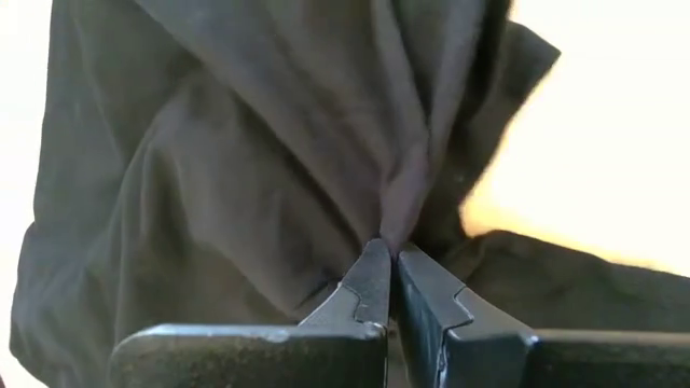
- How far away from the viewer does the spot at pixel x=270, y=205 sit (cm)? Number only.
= 15.2
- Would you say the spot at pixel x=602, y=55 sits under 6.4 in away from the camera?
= Yes.
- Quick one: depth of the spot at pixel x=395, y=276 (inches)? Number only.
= 3.5
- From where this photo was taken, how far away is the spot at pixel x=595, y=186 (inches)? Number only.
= 4.5
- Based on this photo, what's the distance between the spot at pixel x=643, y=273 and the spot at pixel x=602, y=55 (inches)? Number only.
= 2.8
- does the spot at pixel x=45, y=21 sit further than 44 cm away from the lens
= No.
